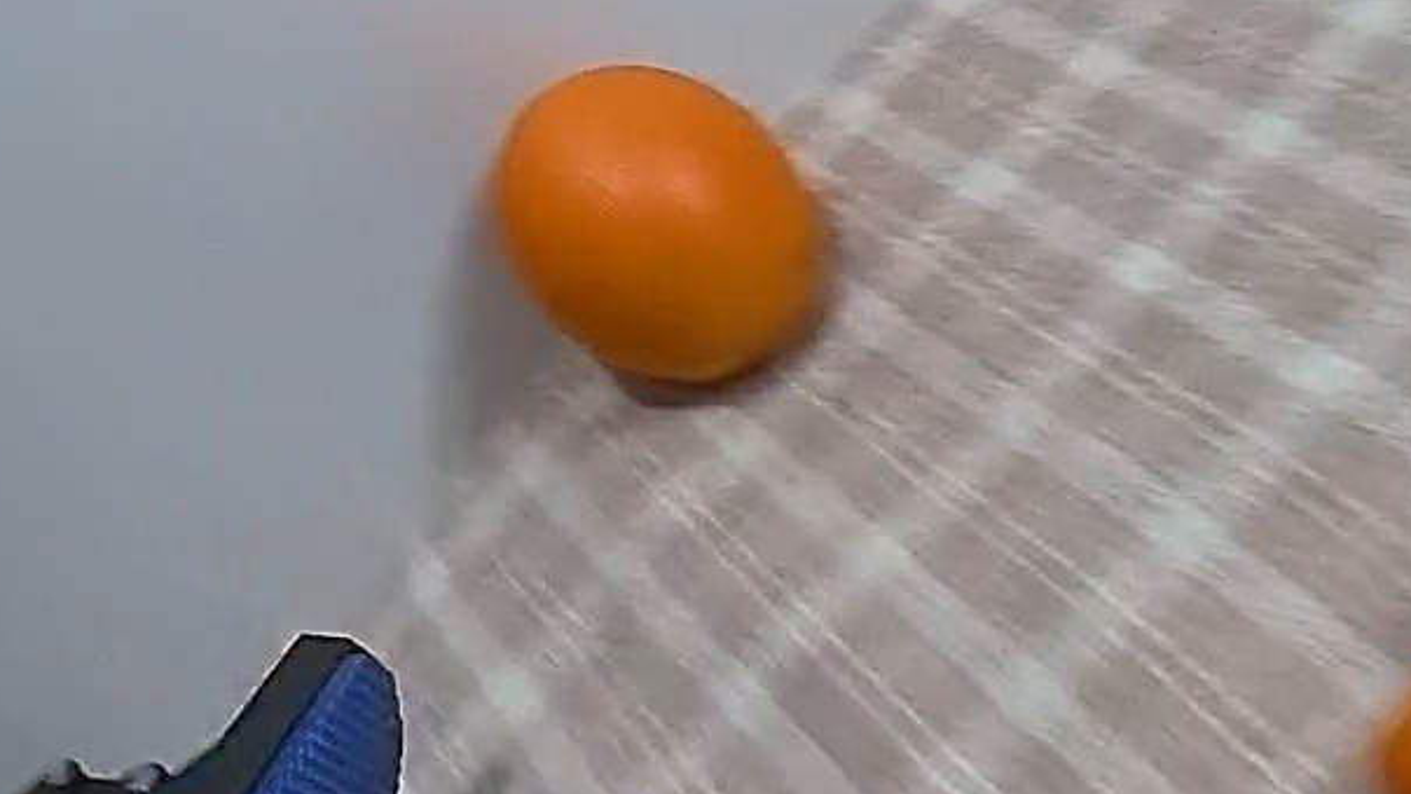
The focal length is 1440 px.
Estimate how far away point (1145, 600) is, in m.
0.249
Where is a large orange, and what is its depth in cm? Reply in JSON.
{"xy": [658, 216], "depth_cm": 29.9}
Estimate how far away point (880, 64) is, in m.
0.364
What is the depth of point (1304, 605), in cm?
23.4
